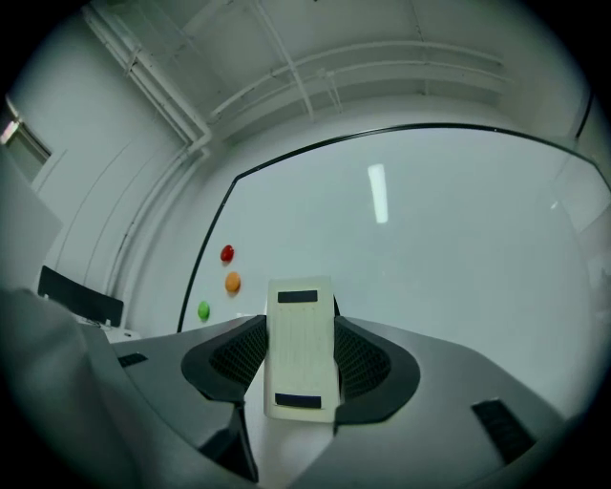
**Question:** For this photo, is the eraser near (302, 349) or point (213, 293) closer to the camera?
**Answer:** The eraser near (302, 349).

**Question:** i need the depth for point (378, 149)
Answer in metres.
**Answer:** 0.192 m.

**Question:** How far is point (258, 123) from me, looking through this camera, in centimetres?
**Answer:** 155.6 cm.

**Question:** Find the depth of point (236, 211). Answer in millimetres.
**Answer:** 289 mm.

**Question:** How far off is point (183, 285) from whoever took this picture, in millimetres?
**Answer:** 824 mm.

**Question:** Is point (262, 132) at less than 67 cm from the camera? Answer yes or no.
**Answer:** No.

